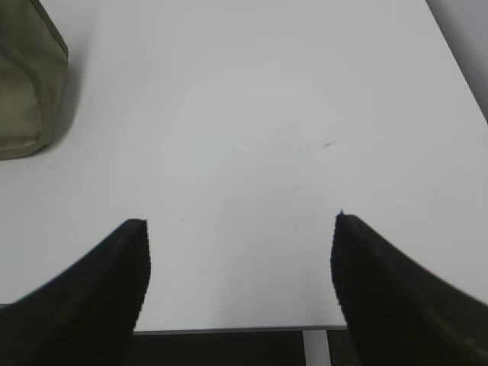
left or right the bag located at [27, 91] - left
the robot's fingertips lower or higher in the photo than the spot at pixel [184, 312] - higher
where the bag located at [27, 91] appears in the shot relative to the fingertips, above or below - above
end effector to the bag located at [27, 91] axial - 275 mm
